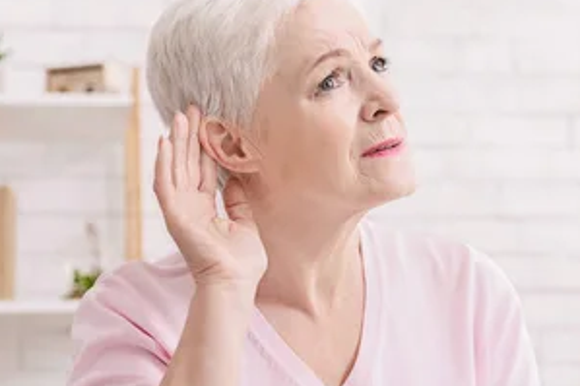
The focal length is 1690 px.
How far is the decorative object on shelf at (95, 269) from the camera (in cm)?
396.6
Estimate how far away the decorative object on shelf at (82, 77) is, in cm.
387.3
